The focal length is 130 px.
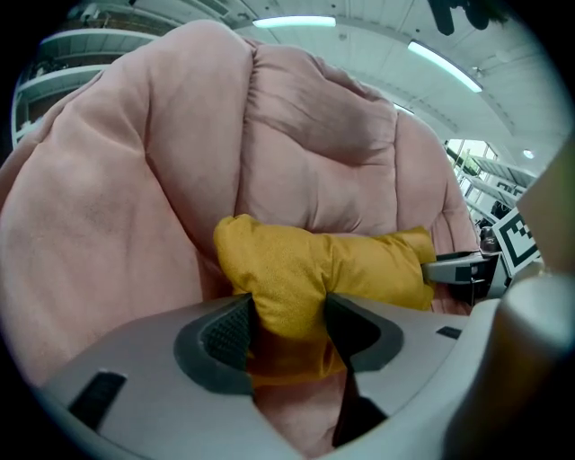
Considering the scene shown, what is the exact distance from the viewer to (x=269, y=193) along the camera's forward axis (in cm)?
17.9

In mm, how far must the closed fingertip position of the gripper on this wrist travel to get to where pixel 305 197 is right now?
140

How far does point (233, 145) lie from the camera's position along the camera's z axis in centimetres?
12.9

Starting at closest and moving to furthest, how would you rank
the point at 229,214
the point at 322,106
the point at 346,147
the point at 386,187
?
the point at 229,214 < the point at 322,106 < the point at 346,147 < the point at 386,187

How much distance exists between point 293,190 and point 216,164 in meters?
0.108

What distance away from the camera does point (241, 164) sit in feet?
0.546

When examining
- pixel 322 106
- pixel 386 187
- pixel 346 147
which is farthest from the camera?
pixel 386 187

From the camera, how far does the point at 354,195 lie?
0.793ft

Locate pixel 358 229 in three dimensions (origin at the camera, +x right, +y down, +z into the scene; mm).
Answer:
(140, 2, 263)

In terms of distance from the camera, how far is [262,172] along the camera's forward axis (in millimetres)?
174

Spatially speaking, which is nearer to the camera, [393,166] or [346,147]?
[346,147]

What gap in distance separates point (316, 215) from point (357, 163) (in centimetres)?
15.0

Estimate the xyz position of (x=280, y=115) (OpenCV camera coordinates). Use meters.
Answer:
(-0.014, -0.170, 0.169)

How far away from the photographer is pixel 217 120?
10.2 centimetres

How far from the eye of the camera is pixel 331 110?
7.03 inches

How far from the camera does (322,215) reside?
232mm

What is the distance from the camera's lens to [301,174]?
0.197 m

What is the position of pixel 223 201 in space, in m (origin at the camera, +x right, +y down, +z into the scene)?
(-0.071, -0.029, 0.135)

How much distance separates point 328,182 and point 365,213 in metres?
0.102

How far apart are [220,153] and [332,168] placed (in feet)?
0.623

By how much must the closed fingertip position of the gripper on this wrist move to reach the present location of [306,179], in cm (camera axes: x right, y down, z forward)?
(1.8, -13.0, 9.4)

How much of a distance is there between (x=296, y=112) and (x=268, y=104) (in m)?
0.044

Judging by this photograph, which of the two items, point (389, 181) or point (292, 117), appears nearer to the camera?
point (292, 117)

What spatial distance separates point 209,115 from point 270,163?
0.097m

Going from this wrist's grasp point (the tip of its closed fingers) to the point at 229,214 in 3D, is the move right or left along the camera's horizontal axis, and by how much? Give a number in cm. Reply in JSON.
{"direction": "left", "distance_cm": 7.8}

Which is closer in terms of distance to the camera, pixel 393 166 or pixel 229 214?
pixel 229 214
